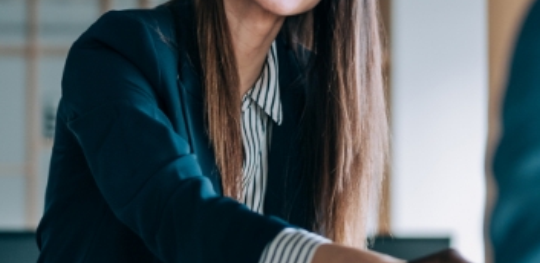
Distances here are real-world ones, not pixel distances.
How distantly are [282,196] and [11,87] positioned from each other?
8137 mm

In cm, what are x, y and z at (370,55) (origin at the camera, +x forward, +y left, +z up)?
(184, -16, 12)

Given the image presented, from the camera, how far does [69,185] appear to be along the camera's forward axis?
159 centimetres

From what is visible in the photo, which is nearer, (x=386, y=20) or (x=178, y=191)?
(x=178, y=191)

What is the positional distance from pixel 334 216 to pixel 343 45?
281 mm

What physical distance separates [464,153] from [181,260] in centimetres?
856

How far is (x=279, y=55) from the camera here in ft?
5.92

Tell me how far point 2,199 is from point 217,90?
822cm

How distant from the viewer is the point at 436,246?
545 centimetres

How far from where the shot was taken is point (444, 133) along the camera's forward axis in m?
9.55

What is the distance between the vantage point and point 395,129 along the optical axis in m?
9.42

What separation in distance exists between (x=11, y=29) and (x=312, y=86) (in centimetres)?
817

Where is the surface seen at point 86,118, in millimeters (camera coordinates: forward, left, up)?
(1440, 233, 17)

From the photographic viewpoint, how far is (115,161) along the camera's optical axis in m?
1.36

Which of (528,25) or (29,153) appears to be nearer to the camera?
(528,25)

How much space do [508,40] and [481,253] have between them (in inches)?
267

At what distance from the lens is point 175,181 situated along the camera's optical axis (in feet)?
4.27

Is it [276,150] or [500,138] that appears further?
[276,150]

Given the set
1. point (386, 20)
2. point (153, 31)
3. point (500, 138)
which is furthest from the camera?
point (386, 20)

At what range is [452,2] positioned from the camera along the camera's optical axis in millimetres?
9551

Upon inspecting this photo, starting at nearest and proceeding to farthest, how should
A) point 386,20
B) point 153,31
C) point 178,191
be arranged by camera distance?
point 178,191 → point 153,31 → point 386,20

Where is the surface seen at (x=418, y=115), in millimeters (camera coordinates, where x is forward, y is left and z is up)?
(9484, -1254, 136)

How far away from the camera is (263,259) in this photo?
116cm
